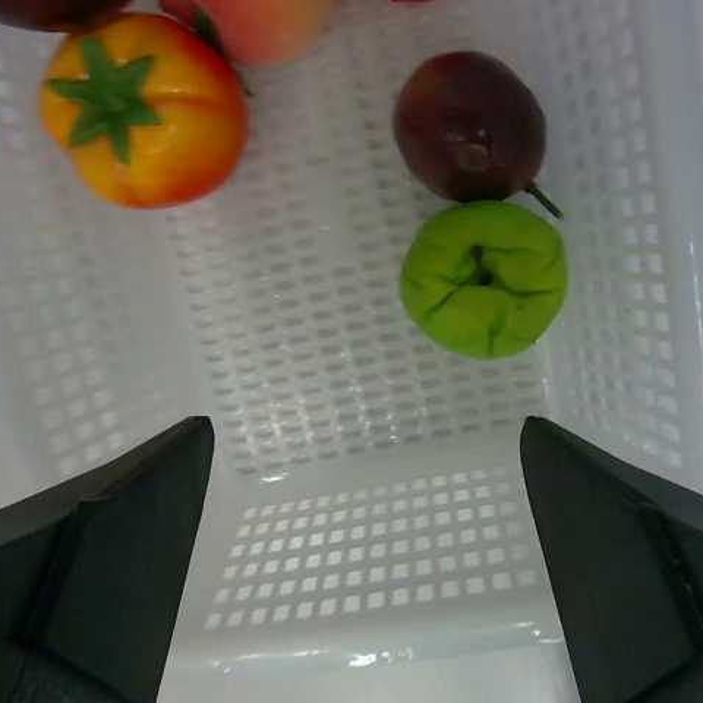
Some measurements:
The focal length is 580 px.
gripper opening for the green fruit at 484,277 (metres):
0.064
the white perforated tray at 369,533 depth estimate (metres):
0.273
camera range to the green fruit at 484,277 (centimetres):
22.3
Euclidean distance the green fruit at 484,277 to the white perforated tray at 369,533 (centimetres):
13.3
